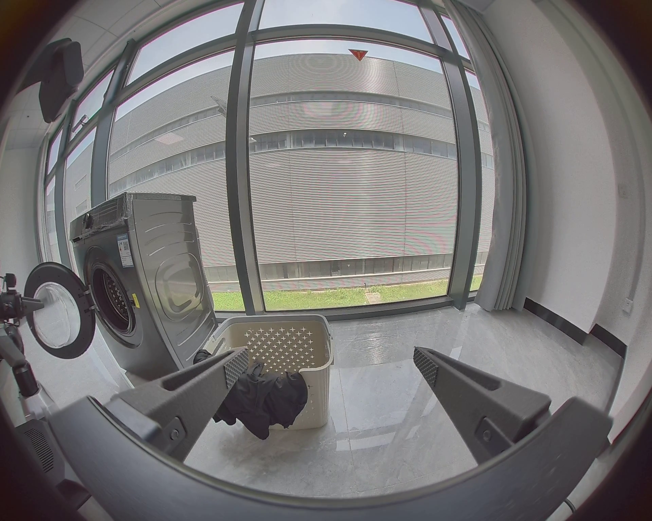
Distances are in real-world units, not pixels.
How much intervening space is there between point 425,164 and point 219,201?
52.33 inches

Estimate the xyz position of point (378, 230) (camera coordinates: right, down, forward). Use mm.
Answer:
(325, -187, 1073)

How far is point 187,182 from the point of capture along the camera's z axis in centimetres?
90.3

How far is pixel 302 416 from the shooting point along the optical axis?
1.420 ft

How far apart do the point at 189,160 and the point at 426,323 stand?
1.878 m

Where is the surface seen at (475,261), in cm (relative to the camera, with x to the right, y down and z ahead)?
(103.9, 0.9, 100.9)

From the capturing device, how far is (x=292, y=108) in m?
0.823

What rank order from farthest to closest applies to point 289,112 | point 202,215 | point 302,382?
point 202,215, point 289,112, point 302,382

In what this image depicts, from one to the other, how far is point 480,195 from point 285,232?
1.286 m

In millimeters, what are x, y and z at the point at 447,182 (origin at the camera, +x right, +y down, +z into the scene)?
(837, -538, 1018)

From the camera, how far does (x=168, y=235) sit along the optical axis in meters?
0.547

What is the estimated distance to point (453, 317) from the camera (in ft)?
3.422

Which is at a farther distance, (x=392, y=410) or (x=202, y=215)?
(x=202, y=215)

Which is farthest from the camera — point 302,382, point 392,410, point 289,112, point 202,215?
point 202,215

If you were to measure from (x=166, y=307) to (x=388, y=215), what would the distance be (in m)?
1.222

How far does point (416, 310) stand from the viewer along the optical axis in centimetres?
117.7

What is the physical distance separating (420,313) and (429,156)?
3.582 ft

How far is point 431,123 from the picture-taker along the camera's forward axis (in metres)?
0.894

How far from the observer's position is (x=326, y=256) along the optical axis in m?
1.095

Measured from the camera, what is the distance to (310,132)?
0.877 meters

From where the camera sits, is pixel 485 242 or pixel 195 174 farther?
pixel 485 242

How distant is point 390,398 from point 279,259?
3.067 ft

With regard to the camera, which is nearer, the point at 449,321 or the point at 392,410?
the point at 392,410
